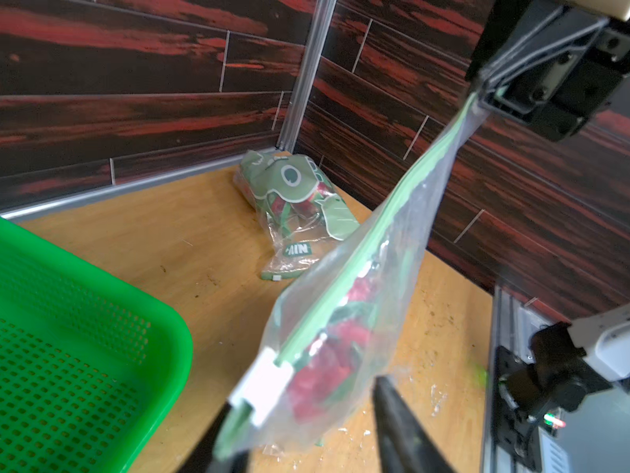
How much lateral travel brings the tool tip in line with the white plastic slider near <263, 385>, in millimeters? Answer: left: 12
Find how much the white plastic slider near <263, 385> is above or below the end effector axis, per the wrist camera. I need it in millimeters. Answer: up: 26
